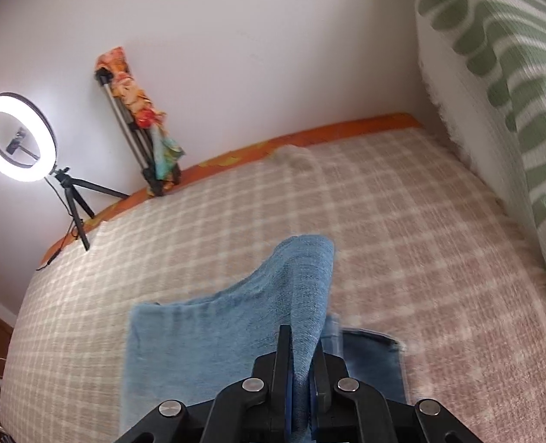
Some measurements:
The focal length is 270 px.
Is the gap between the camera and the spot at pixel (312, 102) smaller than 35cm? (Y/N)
N.
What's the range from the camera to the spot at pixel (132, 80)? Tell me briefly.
38.0cm from the camera.
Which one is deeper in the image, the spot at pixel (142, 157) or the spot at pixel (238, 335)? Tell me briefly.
Looks like the spot at pixel (142, 157).
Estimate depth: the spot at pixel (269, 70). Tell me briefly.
Estimated at 43.2cm.
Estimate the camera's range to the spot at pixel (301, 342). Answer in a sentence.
It's 9.5cm away.
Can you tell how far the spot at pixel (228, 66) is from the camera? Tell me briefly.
About 42.3cm from the camera.
